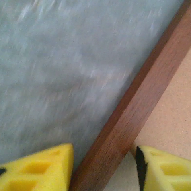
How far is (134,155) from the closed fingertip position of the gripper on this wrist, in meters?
0.022

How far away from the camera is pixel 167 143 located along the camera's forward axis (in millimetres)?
107

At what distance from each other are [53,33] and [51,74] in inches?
0.92

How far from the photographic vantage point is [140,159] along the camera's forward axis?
0.078 metres

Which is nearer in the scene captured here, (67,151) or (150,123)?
(67,151)

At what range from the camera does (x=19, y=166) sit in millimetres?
70

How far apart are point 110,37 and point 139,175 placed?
8.1 centimetres

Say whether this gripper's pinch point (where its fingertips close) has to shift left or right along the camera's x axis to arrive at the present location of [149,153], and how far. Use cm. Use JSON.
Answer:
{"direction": "right", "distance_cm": 2.1}

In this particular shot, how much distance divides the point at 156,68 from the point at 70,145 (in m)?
0.066

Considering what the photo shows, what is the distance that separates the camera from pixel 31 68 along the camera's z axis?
9.0 cm

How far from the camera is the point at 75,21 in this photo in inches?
3.67

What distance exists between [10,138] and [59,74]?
45mm

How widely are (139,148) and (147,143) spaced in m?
0.023

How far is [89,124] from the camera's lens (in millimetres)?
97

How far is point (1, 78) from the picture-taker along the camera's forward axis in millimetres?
87

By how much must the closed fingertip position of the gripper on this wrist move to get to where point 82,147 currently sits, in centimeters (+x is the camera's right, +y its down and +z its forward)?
(-1.4, -0.3, 0.3)

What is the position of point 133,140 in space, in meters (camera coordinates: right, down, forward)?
(0.021, 0.025, 0.086)

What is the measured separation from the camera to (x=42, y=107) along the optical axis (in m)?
0.091

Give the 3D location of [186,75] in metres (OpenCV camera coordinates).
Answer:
(0.065, -0.014, 0.108)

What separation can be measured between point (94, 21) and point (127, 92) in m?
0.048

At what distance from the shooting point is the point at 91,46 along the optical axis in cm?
9.5

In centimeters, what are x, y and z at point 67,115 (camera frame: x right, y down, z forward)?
(-1.7, 1.2, 9.4)

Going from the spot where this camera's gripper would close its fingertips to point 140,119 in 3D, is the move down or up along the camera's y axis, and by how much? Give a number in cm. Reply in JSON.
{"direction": "up", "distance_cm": 2.2}
